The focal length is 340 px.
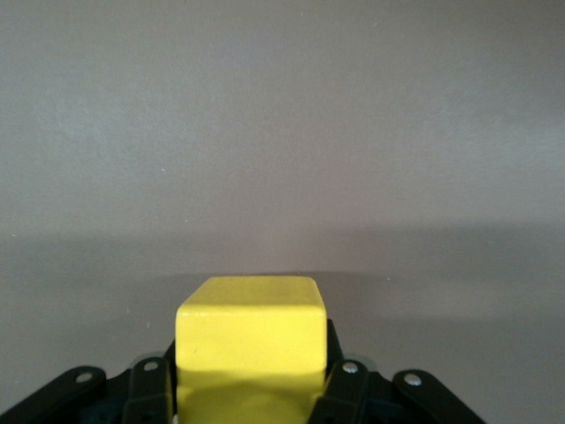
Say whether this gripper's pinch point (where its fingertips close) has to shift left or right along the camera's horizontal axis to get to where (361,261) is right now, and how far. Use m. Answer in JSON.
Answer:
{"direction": "right", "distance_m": 0.054}

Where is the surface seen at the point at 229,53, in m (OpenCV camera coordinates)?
(-0.031, -0.088, 0.187)

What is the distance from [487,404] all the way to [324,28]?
234mm

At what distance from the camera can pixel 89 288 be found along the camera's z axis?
0.676 ft

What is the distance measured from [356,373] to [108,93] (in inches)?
7.55

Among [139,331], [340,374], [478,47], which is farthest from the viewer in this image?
[139,331]

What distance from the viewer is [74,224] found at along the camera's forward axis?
0.665ft

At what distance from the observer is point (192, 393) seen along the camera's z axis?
0.11 metres

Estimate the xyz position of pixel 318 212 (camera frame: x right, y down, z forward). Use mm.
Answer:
(19, -1, 193)

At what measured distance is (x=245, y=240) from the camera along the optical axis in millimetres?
197

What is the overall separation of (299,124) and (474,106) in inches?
3.73

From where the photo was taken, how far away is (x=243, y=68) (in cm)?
18.8

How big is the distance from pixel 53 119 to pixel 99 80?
0.118 feet

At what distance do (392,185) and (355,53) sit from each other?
0.07 meters

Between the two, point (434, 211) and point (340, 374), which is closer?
point (340, 374)

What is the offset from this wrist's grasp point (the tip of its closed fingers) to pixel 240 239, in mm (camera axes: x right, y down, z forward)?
(-15, -45, 34)

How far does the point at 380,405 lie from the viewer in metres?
0.10

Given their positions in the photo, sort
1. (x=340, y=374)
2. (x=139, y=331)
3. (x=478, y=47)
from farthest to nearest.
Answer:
(x=139, y=331), (x=478, y=47), (x=340, y=374)

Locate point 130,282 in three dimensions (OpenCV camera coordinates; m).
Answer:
(-0.093, 0.041, 0.204)

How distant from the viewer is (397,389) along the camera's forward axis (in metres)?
0.11

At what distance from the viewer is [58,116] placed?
19.7 cm

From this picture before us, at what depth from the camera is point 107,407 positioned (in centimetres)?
10.3

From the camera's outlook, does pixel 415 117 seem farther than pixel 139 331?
No

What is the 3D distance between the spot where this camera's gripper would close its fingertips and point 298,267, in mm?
48

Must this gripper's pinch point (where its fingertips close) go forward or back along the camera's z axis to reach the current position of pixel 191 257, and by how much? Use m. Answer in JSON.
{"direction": "forward", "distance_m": 0.037}

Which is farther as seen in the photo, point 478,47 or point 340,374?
point 478,47

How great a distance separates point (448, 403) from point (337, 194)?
0.382 ft
